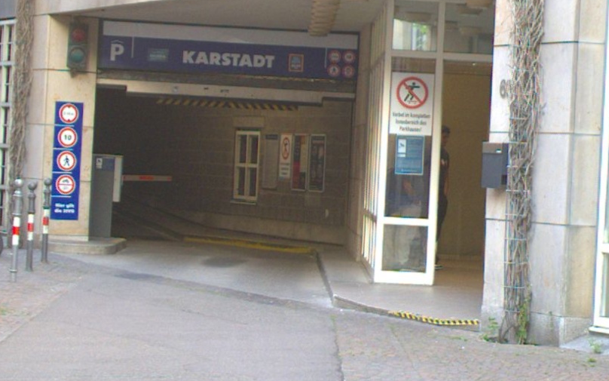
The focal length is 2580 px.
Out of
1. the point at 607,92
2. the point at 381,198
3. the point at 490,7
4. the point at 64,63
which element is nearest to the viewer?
the point at 607,92

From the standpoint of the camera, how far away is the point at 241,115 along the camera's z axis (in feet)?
143

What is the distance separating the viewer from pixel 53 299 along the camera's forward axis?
26.1 metres

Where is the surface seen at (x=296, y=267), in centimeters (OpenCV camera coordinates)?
(-10, 98, 3310)

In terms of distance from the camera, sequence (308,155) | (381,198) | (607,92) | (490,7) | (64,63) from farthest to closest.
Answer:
(308,155), (64,63), (381,198), (490,7), (607,92)

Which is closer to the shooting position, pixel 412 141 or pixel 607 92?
pixel 607 92

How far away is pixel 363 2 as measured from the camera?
95.7 feet

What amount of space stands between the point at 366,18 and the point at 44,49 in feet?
19.3

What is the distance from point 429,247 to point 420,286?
354cm

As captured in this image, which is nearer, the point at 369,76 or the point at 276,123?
the point at 369,76

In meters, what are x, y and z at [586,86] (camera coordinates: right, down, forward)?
(2.32, -0.85, 21.16)

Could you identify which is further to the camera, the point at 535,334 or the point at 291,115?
the point at 291,115

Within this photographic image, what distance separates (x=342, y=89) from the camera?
118ft

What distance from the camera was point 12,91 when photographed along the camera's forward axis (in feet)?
129

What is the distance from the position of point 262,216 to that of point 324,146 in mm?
2984

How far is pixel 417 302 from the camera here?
992 inches

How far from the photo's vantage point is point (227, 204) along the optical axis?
145 feet

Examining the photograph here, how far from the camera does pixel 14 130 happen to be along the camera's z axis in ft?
128

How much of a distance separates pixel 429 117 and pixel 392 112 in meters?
4.88

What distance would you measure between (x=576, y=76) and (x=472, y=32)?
22.2 ft

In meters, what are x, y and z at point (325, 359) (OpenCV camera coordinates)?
(0.15, 1.24, 19.17)

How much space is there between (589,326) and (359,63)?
1497 centimetres

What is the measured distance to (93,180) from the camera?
35.6 metres
